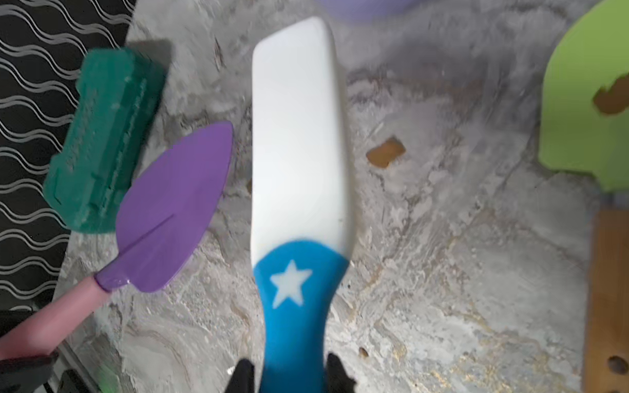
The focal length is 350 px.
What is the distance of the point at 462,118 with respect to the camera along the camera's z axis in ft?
0.769

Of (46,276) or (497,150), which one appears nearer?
(497,150)

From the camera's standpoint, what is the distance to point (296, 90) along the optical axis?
120mm

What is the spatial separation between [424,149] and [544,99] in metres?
0.071

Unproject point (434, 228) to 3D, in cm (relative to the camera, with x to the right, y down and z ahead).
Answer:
(7.7, 1.9, 23.2)

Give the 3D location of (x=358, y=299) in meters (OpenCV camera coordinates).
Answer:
(0.030, 0.068, 0.252)

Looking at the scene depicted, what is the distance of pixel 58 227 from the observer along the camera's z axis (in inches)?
23.36

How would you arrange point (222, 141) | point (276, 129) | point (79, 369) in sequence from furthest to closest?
point (79, 369) > point (222, 141) > point (276, 129)

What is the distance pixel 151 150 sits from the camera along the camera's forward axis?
455mm

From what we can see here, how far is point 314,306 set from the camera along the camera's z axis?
9.0 cm

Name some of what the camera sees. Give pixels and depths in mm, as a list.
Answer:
- brush [299,138]: 113 mm

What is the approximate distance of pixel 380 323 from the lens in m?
0.241

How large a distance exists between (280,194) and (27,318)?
17.6cm

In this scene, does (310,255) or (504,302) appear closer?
(310,255)

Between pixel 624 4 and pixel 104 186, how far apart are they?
0.513 meters

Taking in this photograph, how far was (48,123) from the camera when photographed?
0.556 meters

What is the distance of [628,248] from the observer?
6.48 inches

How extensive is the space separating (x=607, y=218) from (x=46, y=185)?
0.660 m
